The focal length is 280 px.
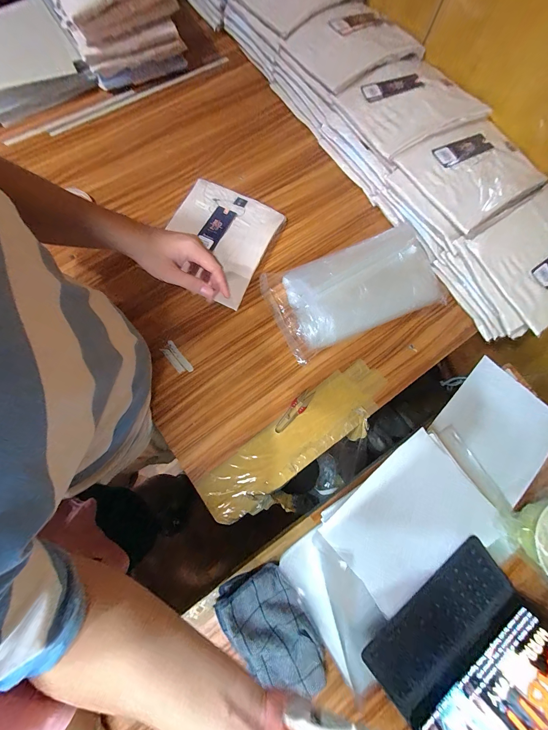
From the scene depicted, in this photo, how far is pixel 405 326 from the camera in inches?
23.28

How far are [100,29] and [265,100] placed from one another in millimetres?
350

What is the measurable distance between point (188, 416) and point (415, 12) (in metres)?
0.99

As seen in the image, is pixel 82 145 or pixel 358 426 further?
pixel 82 145

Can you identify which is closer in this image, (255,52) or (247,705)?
(247,705)

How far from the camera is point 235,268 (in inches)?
22.38

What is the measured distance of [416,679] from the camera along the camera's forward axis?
1.428 ft

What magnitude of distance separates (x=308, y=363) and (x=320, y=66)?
59.5 centimetres

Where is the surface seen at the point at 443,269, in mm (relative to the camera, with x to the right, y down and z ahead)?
(361, -204, 604)

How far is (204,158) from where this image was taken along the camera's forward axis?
686 millimetres

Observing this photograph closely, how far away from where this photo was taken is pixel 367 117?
1.832 feet

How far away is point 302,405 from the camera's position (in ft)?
1.79

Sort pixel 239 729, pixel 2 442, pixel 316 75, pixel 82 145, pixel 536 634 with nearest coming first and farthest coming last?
pixel 2 442
pixel 239 729
pixel 536 634
pixel 316 75
pixel 82 145

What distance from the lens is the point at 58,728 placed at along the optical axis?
0.882ft

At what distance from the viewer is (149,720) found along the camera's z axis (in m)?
0.26

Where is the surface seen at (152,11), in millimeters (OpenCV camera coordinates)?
(-237, -692, 555)

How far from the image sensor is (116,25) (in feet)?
1.83

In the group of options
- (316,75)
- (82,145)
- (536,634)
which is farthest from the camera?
(82,145)

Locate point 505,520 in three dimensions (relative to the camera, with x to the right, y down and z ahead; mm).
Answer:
(401, 270, 491)

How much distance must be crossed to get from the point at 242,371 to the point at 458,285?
0.49 metres

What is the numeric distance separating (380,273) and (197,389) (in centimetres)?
40.2

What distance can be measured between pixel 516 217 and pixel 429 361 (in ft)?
1.01

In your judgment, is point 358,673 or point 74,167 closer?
point 358,673
